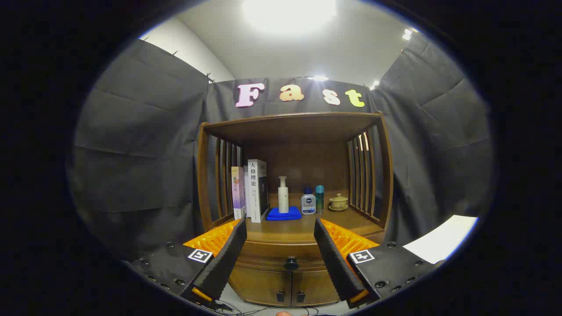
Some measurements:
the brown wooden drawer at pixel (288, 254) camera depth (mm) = 312
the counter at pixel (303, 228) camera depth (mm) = 428
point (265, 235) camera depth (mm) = 375
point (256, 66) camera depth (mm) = 2035
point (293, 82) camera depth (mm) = 1383
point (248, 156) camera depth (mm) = 713
